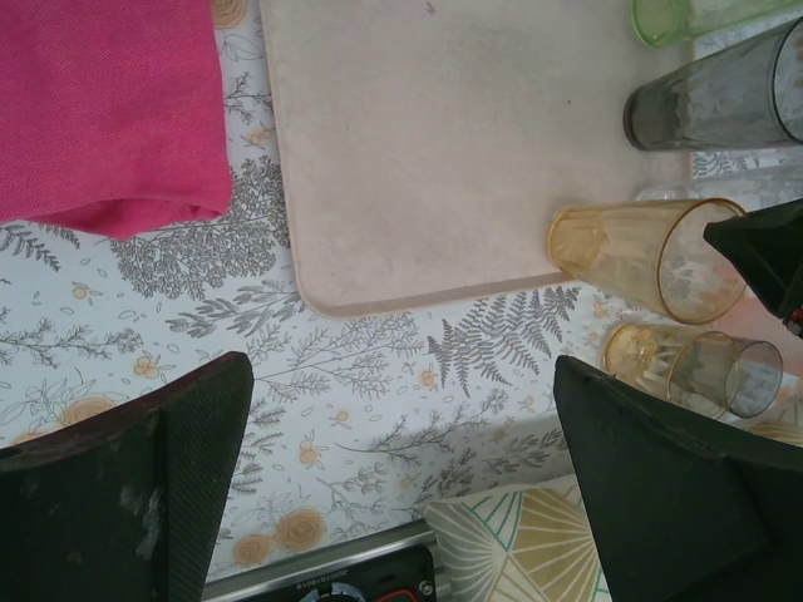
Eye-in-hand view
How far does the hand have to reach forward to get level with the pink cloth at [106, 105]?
Looks like 7.1 inches.
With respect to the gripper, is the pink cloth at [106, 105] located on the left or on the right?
The answer is left.
